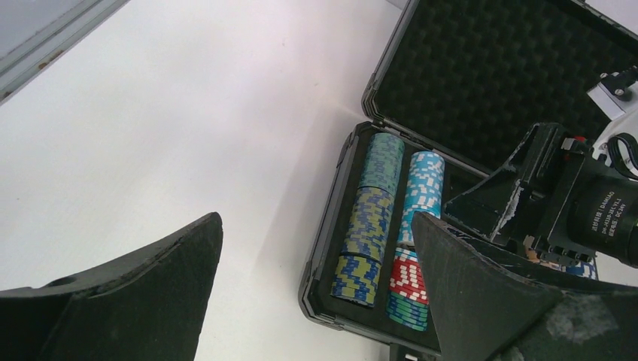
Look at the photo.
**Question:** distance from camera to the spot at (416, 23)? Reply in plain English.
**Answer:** 14.1 inches.

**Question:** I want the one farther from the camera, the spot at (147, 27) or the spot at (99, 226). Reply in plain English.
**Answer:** The spot at (147, 27), by depth.

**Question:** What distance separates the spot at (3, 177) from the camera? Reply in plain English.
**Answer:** Depth: 10.5 inches.

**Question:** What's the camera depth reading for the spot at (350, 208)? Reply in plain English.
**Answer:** The spot at (350, 208) sits about 12.0 inches away.

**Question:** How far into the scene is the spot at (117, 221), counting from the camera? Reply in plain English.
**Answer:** Around 11.1 inches.

